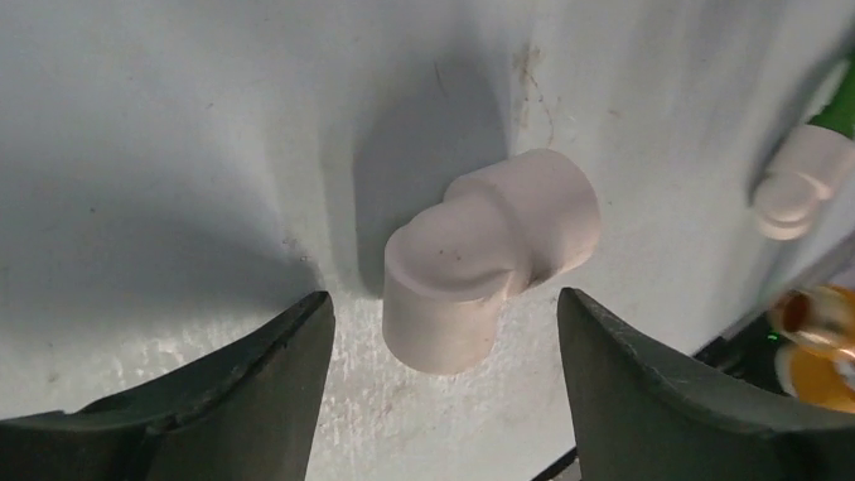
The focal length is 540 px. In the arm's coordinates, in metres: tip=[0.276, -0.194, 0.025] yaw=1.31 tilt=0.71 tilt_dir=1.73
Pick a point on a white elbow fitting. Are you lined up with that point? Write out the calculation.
White elbow fitting: at (507, 234)
Where the gripper would land if lowered vertically: (441, 296)
Offset right in the picture ≈ 0.013 m
Offset up in the picture ≈ 0.021 m
Picture right, in the arm's axes = (cos(yaw), sin(yaw)) = (cos(1.31), sin(1.31)) = (0.258, 0.966)
Picture up, in the arm's axes = (-sin(yaw), cos(yaw)) = (-0.966, 0.258)
Move = offset right × picture right + offset up × picture up = 0.013 × (0.258, 0.966) + 0.021 × (-0.966, 0.258) = (-0.017, 0.018) m
Goal = tip + move = (0.276, -0.194) + (-0.017, 0.018) = (0.259, -0.176) m
Length of the move = √((-0.017)² + 0.018²) = 0.025 m
Lined up (within 0.02 m)? 0.025 ≥ 0.02, so no
